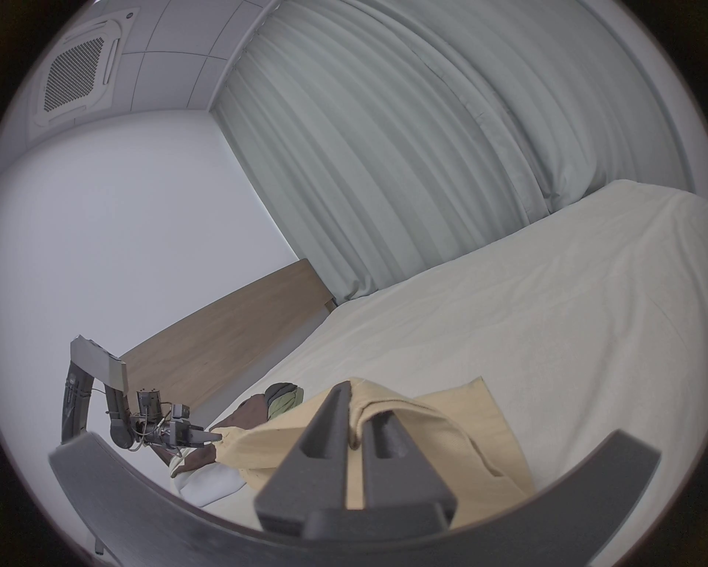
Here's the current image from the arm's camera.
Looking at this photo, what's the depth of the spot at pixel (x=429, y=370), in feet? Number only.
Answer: 1.2
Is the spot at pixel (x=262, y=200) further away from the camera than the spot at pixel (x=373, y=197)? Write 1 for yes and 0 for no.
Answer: 1
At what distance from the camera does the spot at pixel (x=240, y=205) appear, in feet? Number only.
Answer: 4.2
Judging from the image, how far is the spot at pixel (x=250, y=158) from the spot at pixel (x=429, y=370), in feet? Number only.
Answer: 6.0
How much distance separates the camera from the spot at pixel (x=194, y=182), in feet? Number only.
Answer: 3.5
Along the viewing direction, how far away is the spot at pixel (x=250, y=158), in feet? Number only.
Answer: 4.2
